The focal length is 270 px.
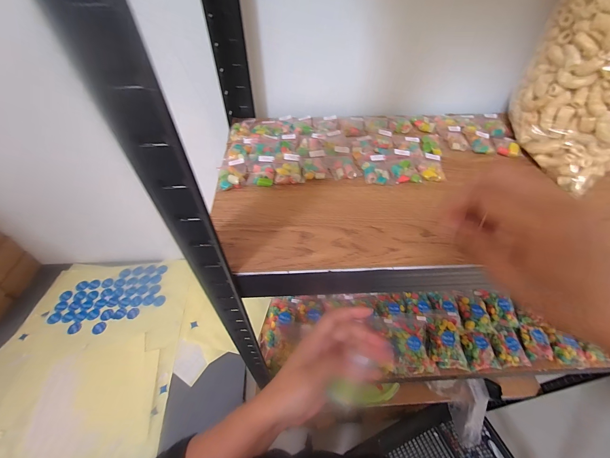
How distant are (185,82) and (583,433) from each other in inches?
64.93

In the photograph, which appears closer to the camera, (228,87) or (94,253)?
(228,87)

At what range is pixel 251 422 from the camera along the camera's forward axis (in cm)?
27.8

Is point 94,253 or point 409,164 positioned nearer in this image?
point 409,164

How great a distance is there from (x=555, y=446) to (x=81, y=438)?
1560 mm

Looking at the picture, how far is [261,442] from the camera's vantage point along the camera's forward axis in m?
0.283

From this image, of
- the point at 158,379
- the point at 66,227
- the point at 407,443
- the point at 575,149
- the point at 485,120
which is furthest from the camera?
the point at 407,443

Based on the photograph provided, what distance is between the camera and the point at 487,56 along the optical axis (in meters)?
0.434

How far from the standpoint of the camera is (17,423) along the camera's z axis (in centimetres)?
47.8

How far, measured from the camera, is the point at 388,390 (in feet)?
2.342

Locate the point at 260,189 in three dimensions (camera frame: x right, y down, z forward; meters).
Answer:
(-0.052, -0.047, 0.318)

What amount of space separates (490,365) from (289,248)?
1.916ft

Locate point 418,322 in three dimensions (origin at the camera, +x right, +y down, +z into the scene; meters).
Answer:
(0.254, 0.211, 0.609)

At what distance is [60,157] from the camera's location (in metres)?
0.716

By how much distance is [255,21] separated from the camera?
1.204 ft

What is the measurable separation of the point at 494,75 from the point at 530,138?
0.535 feet

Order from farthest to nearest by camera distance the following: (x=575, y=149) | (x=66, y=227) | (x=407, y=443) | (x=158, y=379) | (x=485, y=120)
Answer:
1. (x=407, y=443)
2. (x=66, y=227)
3. (x=158, y=379)
4. (x=485, y=120)
5. (x=575, y=149)

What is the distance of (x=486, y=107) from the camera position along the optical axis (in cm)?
45.4

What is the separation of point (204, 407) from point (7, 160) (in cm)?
68.4

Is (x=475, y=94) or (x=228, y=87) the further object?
(x=475, y=94)

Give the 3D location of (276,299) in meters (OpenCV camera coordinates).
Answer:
(-0.071, 0.171, 0.661)

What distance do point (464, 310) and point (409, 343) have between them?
165mm

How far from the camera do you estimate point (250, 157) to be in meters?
0.348
